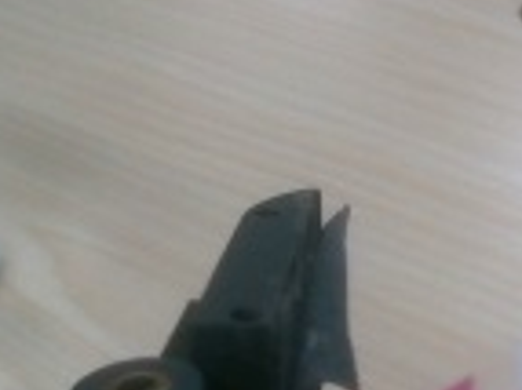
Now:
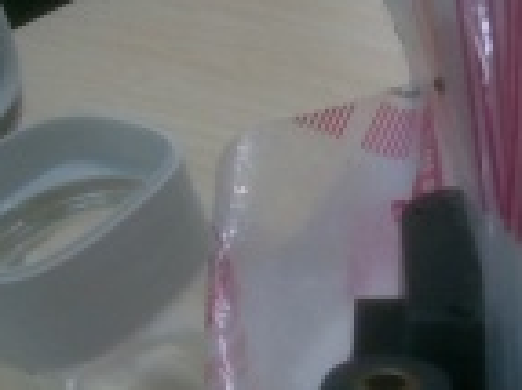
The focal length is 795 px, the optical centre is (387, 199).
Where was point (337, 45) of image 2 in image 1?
out of view
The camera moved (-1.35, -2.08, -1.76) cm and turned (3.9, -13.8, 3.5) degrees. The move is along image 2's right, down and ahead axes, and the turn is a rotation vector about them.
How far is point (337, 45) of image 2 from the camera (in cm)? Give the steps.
In image 1: out of view, so can't triangulate
Depth by eye ≈ 52.0 cm
